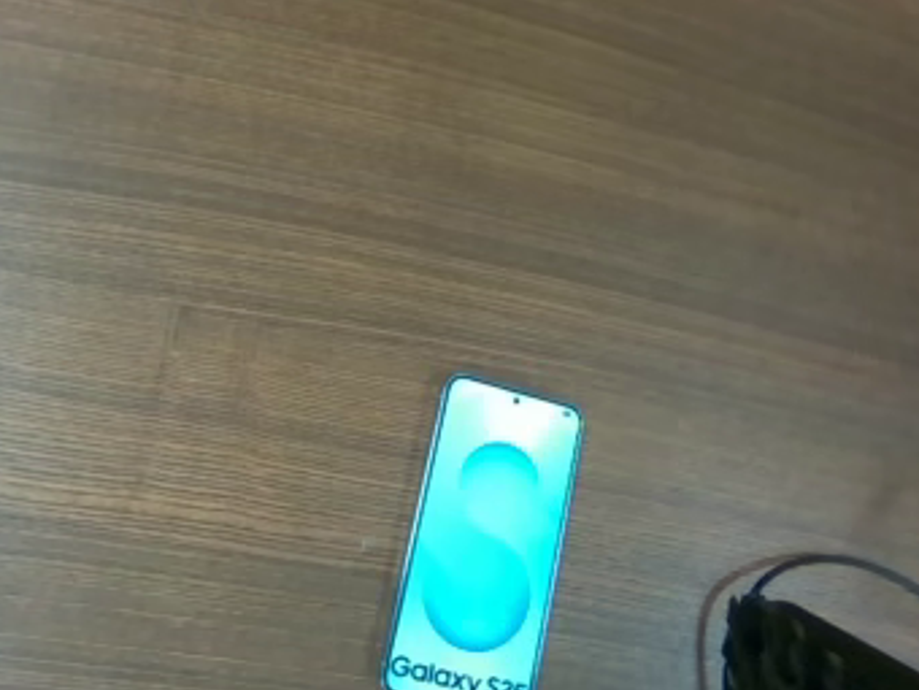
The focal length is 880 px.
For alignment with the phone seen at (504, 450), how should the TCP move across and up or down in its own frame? It's 80 millimeters right and 160 millimeters down.
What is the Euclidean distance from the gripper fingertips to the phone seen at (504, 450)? 328 millimeters from the fingertips.
